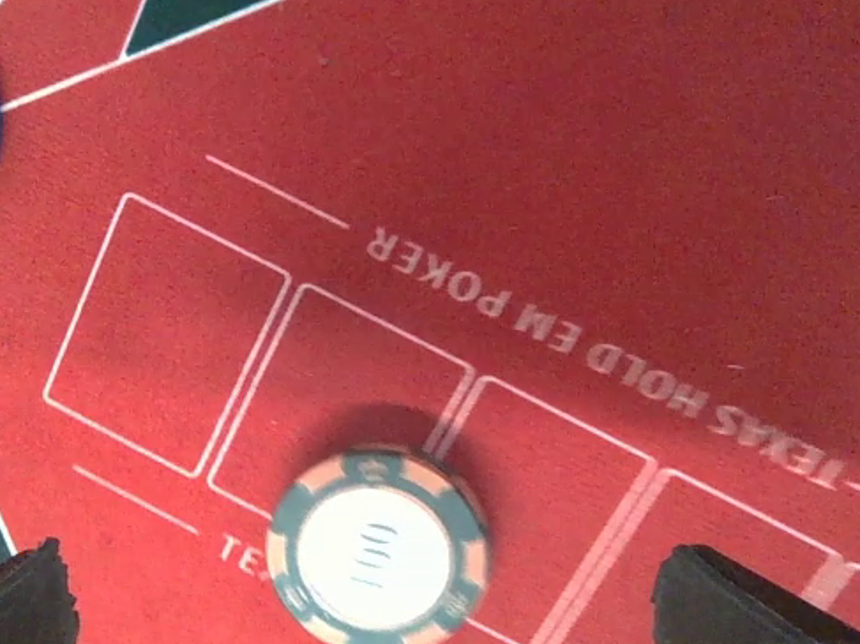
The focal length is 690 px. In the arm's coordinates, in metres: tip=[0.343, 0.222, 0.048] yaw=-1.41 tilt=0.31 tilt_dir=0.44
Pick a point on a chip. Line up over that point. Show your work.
Chip: pixel (378, 563)
Going straight down, the gripper lands at: (375, 506)
Error right in the image ≈ 0.000 m
Error up in the image ≈ -0.011 m
Image right, in the arm's axes = (cos(yaw), sin(yaw)) = (cos(-1.41), sin(-1.41)) = (0.160, -0.987)
Image up, in the arm's axes = (-sin(yaw), cos(yaw)) = (0.987, 0.160)
Move = error right × image right + error up × image up = 0.000 × (0.160, -0.987) + (-0.011) × (0.987, 0.160) = (-0.011, -0.002) m
Goal = tip + move = (0.343, 0.222) + (-0.011, -0.002) = (0.332, 0.220) m
Length of the move = √((-0.011)² + (-0.002)²) = 0.011 m
Lined up before moving (within 0.02 m)? 0.011 < 0.02, so yes
